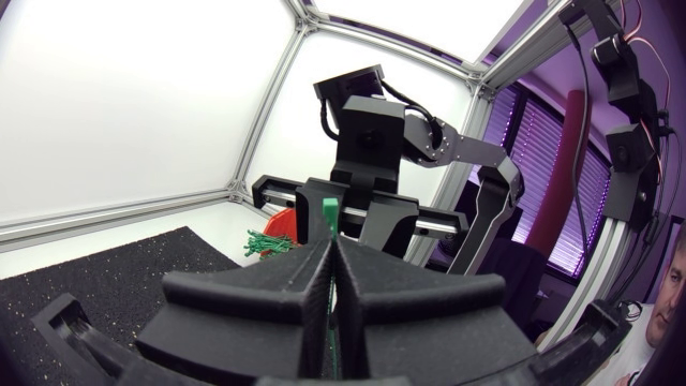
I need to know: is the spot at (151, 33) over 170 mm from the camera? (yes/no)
yes
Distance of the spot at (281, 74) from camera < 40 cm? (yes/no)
no
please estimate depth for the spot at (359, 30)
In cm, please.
79.0 cm
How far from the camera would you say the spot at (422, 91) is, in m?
0.788 m
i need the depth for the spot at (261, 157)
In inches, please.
36.2 in
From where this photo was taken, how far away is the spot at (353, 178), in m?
0.164 m
